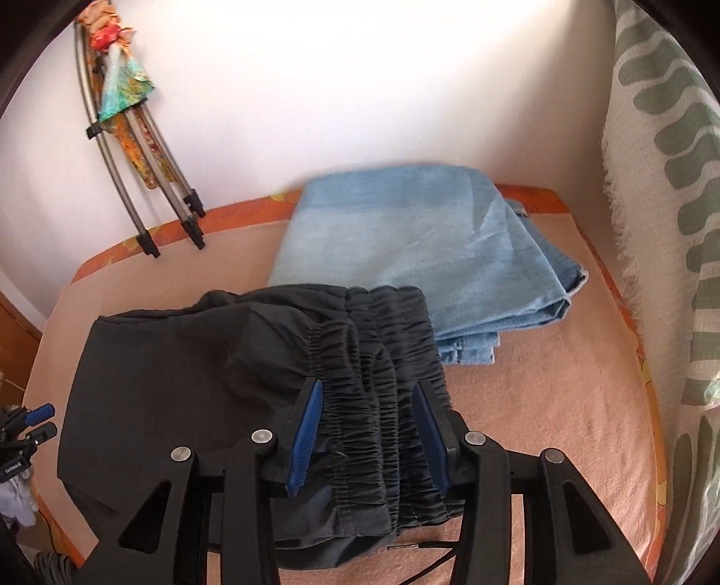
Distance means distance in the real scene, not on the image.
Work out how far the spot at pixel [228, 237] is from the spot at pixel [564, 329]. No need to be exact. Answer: 41cm
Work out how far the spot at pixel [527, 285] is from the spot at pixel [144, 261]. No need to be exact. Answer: 53cm
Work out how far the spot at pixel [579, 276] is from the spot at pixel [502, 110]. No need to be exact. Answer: 24cm
